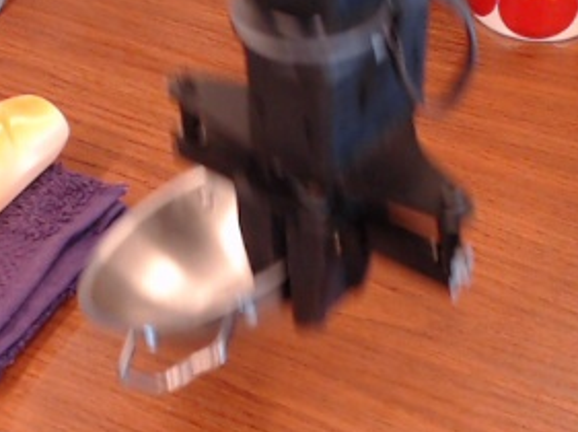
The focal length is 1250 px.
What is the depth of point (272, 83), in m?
0.33
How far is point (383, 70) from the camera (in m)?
0.33
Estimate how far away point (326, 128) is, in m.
0.32
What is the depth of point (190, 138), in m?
0.38
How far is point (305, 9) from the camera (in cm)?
30.2
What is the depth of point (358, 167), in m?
0.34
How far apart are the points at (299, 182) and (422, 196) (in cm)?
4.5
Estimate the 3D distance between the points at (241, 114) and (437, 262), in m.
0.07
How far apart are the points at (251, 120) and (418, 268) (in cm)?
6.1
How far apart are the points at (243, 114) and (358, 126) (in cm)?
3.7
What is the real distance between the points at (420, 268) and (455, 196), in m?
0.03
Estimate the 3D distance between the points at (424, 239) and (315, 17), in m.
0.07
